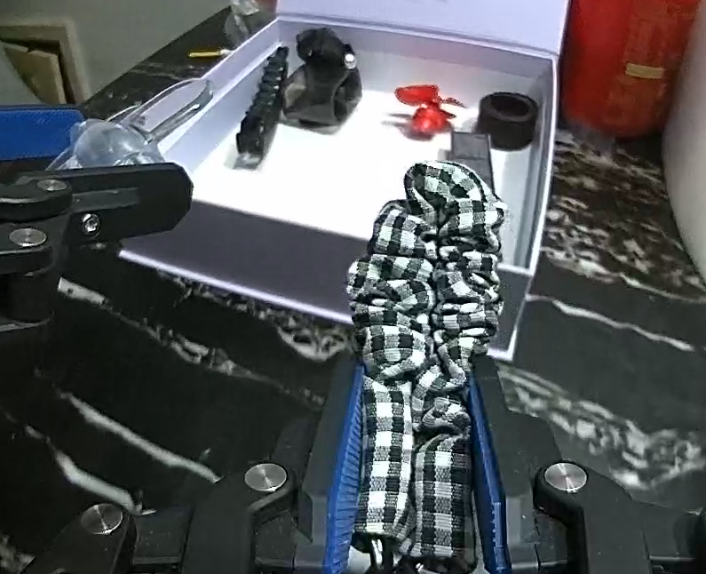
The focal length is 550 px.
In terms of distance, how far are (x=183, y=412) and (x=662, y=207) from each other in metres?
0.317

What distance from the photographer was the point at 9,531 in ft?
0.631

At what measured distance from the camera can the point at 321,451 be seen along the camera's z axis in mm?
85

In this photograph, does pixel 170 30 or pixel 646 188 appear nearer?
pixel 646 188

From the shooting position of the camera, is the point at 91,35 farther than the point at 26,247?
Yes

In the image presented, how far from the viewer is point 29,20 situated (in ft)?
2.818

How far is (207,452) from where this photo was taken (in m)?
0.225

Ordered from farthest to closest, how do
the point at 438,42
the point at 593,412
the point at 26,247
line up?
the point at 438,42, the point at 593,412, the point at 26,247

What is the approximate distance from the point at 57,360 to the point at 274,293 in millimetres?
123

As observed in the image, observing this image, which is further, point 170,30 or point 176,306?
point 170,30

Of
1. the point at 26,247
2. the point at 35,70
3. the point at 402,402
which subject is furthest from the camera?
the point at 35,70

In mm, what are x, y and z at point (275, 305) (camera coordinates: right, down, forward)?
(-40, 10, 279)

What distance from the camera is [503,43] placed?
35.3cm

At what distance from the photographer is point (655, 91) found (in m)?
0.337

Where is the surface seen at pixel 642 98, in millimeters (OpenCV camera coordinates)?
(210, -135, 341)

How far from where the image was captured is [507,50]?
354 millimetres

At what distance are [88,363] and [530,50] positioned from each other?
347 mm

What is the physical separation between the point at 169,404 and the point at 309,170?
7.04 inches

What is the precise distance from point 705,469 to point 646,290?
11.2 centimetres

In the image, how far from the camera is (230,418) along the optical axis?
23.7cm

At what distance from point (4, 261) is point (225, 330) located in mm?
193

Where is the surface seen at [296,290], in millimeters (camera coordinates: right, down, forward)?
(-28, 2, 269)

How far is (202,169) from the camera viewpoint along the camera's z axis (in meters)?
0.351
